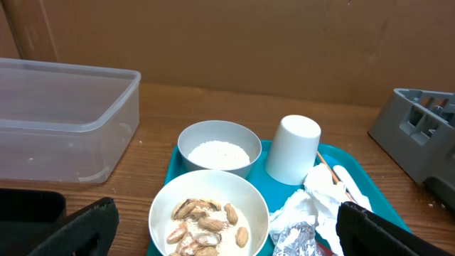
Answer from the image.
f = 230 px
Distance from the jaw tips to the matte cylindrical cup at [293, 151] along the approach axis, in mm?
199 mm
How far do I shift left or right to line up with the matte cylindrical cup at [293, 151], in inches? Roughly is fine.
Right 3 in
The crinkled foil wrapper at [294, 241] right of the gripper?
Yes
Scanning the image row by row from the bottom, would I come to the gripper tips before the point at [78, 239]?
No
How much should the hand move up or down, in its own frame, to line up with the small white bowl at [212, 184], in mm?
Down 113 mm
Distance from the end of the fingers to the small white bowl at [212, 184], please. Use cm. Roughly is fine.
19 cm
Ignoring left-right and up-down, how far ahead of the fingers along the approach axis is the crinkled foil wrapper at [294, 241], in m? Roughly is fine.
0.09 m
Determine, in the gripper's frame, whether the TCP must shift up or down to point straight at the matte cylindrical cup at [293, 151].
Down
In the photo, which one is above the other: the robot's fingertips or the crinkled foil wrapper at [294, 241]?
The robot's fingertips
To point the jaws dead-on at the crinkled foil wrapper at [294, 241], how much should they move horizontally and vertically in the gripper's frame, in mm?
Right 68 mm, down 133 mm
